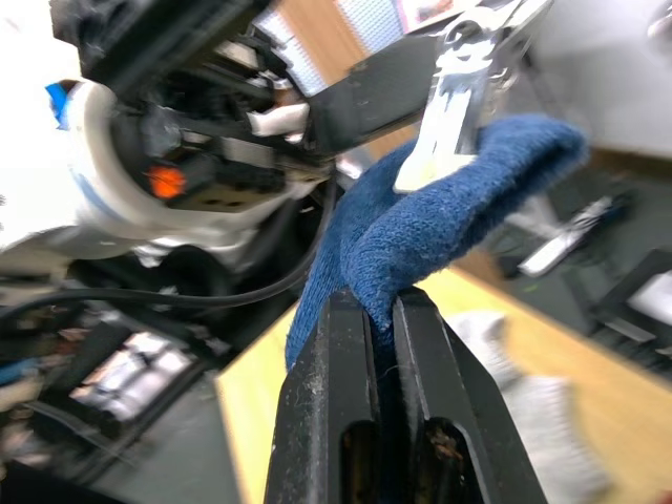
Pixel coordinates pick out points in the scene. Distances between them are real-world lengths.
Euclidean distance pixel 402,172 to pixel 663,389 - 25 cm
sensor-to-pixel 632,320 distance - 85 cm
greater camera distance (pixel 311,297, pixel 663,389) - pixel 663,389
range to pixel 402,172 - 11 cm
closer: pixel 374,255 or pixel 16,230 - pixel 374,255
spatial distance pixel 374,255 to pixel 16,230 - 16 cm
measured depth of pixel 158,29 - 9 cm
